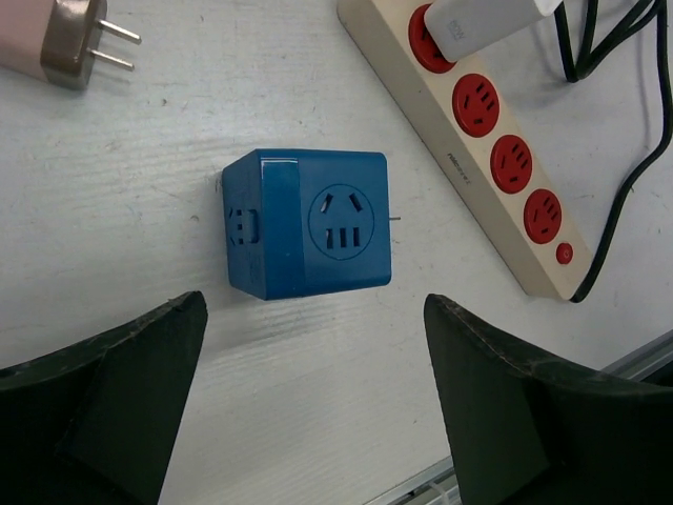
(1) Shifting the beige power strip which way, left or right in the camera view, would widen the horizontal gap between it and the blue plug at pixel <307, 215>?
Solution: Right.
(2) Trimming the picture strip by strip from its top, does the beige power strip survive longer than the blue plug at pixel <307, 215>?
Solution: No.
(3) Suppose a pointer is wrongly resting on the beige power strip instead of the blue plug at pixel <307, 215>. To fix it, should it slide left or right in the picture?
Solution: Left.
